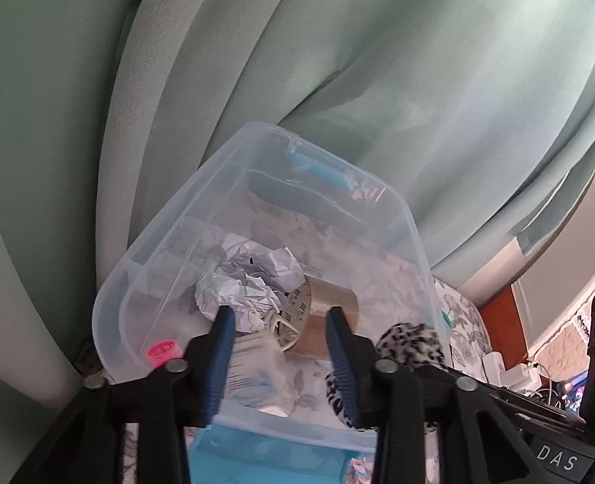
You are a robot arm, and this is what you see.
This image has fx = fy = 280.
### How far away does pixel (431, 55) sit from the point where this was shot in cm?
about 24.4cm

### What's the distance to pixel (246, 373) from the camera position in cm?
about 19.9cm

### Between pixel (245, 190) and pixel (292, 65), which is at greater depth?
pixel (245, 190)

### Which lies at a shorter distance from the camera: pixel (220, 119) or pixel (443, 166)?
pixel (220, 119)

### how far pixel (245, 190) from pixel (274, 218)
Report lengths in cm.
about 6.4cm

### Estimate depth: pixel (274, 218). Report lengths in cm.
about 38.5cm

